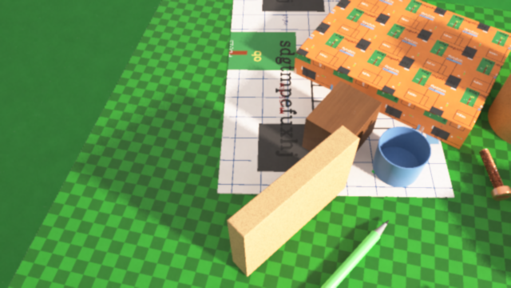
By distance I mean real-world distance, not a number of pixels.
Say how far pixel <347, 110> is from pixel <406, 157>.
10.4 centimeters
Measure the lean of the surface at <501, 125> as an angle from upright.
1 degree
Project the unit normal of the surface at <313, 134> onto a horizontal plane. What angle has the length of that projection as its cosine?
0 degrees
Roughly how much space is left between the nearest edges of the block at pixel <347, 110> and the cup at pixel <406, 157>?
2.1 centimeters
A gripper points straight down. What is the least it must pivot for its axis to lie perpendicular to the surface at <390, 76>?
0 degrees
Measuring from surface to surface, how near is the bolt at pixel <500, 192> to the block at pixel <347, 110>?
13.8 centimeters
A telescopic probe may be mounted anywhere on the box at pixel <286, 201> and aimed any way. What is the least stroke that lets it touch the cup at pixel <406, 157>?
4.5 centimeters
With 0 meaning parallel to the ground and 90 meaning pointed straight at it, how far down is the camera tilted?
55 degrees
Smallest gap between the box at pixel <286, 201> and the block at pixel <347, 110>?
1.6 centimeters
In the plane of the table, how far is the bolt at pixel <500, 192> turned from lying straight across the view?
86 degrees
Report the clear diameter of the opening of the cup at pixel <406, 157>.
6.1 centimeters
